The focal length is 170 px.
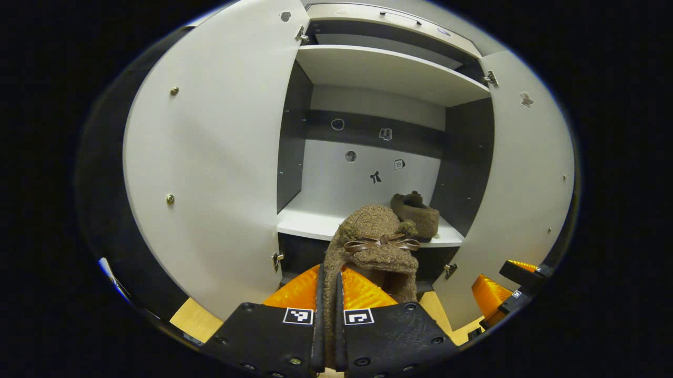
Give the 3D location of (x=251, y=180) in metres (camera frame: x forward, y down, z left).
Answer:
(0.270, -0.021, 0.148)

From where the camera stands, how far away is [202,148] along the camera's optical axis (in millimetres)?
140

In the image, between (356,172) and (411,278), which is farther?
(356,172)

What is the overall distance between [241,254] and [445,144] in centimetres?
67.1

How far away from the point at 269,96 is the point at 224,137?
136 mm

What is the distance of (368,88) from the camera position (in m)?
0.430

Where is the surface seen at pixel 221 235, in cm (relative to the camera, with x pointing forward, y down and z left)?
(20.0, 7.5, 17.0)

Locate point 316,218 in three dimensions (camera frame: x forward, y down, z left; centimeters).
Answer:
(47.5, 8.9, 5.6)

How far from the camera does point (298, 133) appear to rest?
447mm

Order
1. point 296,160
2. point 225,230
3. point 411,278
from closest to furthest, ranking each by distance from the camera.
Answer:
1. point 411,278
2. point 225,230
3. point 296,160

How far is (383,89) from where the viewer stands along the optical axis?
1.381 ft

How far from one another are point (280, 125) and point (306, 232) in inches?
11.18

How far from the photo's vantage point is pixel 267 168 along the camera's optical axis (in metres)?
0.318

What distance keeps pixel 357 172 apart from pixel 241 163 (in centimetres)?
38.3

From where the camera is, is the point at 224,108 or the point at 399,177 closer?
the point at 224,108

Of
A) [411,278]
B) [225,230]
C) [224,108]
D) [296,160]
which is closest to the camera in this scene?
[411,278]

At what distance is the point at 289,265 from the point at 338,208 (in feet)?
0.962

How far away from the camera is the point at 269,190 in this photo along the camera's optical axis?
347 millimetres

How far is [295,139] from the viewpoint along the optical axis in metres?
0.433

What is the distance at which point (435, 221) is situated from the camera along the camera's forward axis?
0.324 m

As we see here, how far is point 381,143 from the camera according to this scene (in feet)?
1.646

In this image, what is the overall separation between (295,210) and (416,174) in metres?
0.426

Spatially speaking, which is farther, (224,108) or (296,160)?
(296,160)
